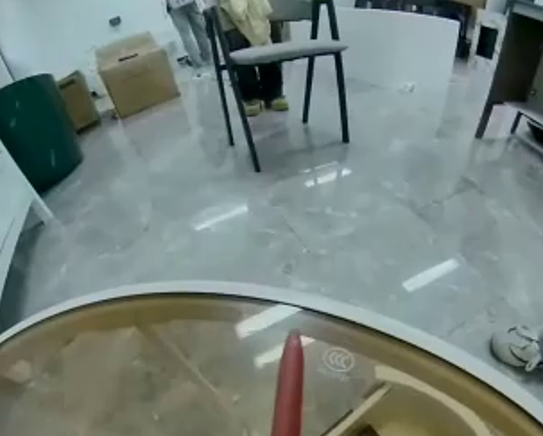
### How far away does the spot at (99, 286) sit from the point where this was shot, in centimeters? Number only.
80

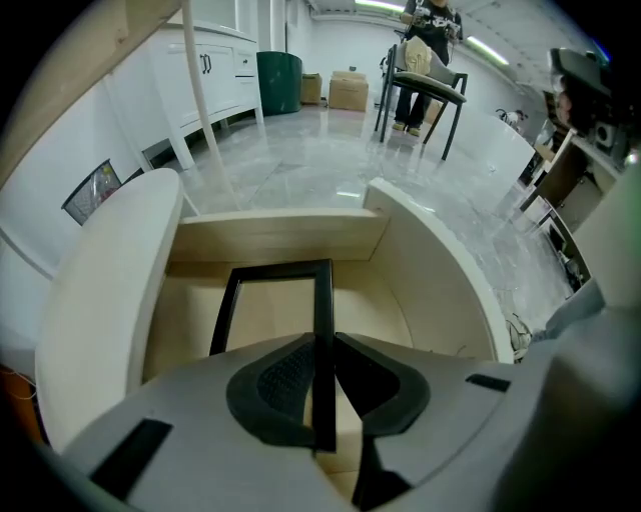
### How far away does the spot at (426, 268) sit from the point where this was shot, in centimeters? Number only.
11

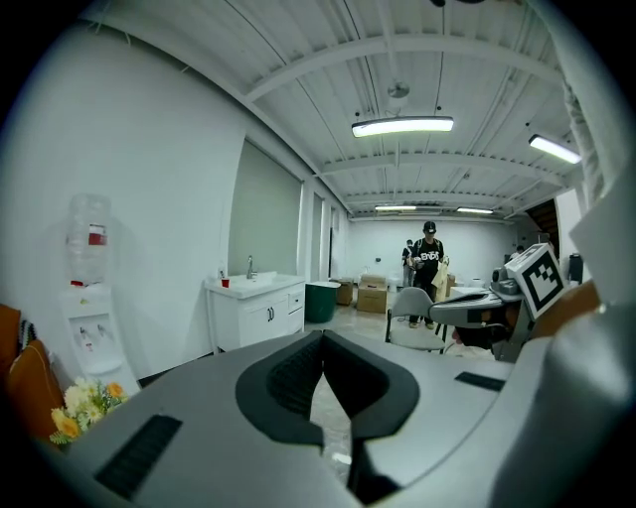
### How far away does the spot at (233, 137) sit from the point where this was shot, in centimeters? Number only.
122

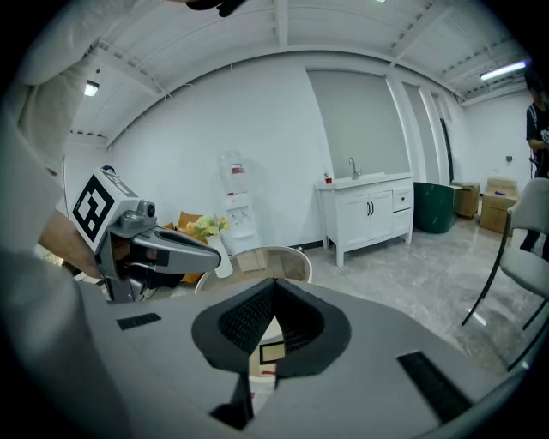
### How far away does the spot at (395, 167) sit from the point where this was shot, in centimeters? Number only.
146

